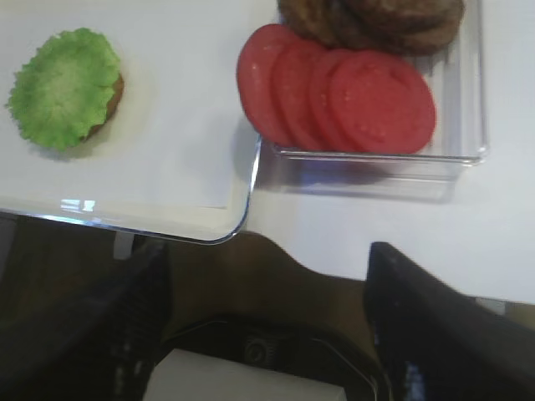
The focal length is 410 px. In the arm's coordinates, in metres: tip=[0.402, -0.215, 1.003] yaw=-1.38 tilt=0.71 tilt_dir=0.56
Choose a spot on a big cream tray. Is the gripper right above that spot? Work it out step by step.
Big cream tray: pixel (238, 214)
Where the gripper would land: (341, 290)
Gap right in the image ~ -0.076 m
Gap up in the image ~ 0.056 m
Image right, in the arm's axes = (cos(yaw), sin(yaw)) = (cos(-1.38), sin(-1.38)) = (0.190, -0.982)
Image up, in the arm's axes = (-sin(yaw), cos(yaw)) = (0.982, 0.190)
Move = gap right * image right + gap up * image up = -0.076 * (0.190, -0.982) + 0.056 * (0.982, 0.190) = (0.041, 0.085) m
Goal = tip + move = (0.402, -0.215) + (0.041, 0.085) = (0.443, -0.130) m
Length of the move = sqrt(0.041**2 + 0.085**2) = 0.094 m
Lined up (within 0.02 m)? 0.094 >= 0.02, so no
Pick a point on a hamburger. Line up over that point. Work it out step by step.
Hamburger: pixel (68, 88)
Where the gripper would land: (341, 290)
Gap right in the image ~ -0.231 m
Gap up in the image ~ 0.174 m
Image right, in the arm's axes = (cos(yaw), sin(yaw)) = (cos(-1.38), sin(-1.38)) = (0.190, -0.982)
Image up, in the arm's axes = (-sin(yaw), cos(yaw)) = (0.982, 0.190)
Move = gap right * image right + gap up * image up = -0.231 * (0.190, -0.982) + 0.174 * (0.982, 0.190) = (0.127, 0.260) m
Goal = tip + move = (0.402, -0.215) + (0.127, 0.260) = (0.529, 0.045) m
Length of the move = sqrt(0.127**2 + 0.260**2) = 0.289 m
Already lined up (within 0.02 m)? 0.289 >= 0.02, so no
